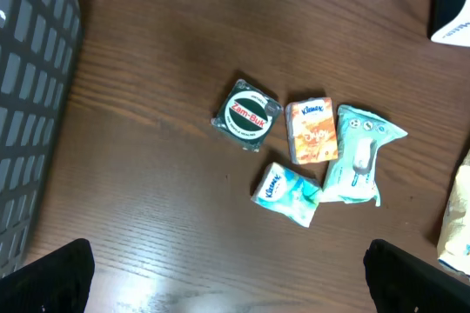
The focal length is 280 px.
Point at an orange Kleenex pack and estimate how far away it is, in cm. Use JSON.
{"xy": [310, 121], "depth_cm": 32.8}
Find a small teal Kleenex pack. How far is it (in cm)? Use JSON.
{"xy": [287, 194], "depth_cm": 32.2}
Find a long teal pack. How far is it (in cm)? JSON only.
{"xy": [366, 131], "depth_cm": 33.5}
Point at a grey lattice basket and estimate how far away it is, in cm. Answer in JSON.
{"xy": [12, 37], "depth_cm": 17.6}
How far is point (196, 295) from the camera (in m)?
0.343
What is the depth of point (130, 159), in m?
0.330
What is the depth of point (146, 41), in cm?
33.1
